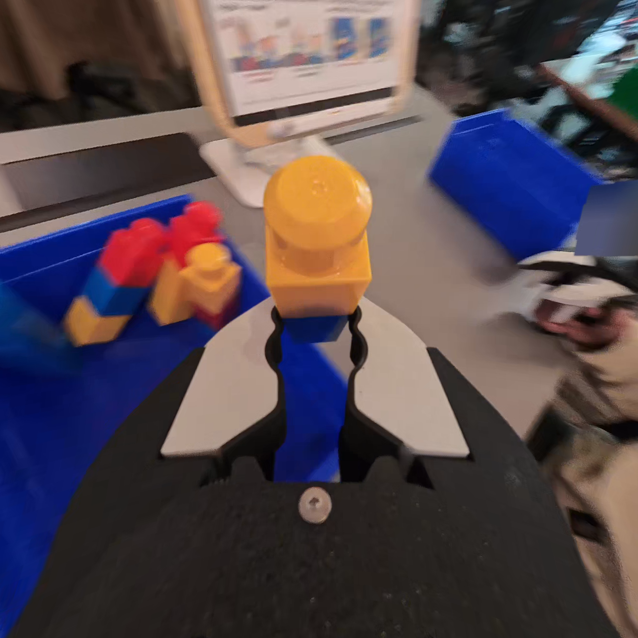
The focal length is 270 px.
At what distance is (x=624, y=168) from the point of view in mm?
2507

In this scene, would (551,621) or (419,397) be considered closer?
(551,621)

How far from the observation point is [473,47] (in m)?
3.17

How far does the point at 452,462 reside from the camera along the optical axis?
60 mm

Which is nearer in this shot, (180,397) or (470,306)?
(180,397)

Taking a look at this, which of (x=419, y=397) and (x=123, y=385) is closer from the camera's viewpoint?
(x=419, y=397)

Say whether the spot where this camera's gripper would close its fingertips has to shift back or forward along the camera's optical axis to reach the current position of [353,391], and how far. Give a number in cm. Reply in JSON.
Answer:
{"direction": "back", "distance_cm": 6.7}

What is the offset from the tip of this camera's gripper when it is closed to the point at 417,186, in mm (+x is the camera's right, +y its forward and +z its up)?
(201, 402, 260)

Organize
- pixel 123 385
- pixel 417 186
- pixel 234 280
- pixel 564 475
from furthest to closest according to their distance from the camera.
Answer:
pixel 417 186
pixel 564 475
pixel 123 385
pixel 234 280

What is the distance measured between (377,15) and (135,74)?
2.03m

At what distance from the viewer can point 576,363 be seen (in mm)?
422

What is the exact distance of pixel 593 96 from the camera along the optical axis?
1209 mm

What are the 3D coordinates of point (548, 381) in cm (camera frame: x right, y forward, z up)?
(33.7, 39.3, -9.1)

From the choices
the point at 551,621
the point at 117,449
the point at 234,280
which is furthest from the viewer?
the point at 234,280

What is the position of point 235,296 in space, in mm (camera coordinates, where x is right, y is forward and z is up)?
(-79, 254, 22)

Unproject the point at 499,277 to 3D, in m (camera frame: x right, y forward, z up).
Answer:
(0.320, 0.474, 0.074)

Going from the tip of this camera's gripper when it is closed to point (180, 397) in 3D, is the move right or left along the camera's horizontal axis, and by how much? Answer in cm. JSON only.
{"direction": "left", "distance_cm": 3.7}

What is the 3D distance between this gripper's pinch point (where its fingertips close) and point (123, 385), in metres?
0.24

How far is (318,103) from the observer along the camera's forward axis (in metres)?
0.33

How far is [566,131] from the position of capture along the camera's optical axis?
7.363 feet

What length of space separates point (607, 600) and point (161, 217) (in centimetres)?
68.4

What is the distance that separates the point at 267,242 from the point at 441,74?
12.936 feet

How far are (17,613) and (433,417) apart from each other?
226mm

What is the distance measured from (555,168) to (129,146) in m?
0.79

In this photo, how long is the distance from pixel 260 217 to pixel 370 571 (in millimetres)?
430

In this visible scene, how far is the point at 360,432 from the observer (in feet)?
0.23

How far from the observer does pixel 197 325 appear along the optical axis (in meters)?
0.31
